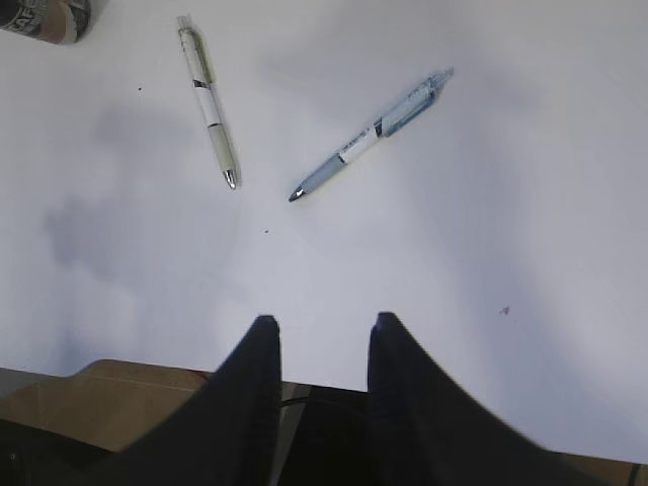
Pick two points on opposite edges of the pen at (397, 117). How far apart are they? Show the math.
True size ≈ 14.5 cm
Opposite edges: (297, 199), (453, 72)
Size in pixels = sqrt((453 - 297)^2 + (199 - 72)^2) = 201 px
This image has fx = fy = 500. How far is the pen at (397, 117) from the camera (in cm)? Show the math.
Distance from the camera = focal length * true size / size in pixels = 500 * 14.5 / 201 = 36.1 cm
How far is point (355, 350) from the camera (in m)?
0.390
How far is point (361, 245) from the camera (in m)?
0.380
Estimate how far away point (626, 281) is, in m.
0.319
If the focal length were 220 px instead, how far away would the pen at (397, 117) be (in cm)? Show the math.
Distance from the camera = focal length * true size / size in pixels = 220 * 14.5 / 201 = 15.9 cm
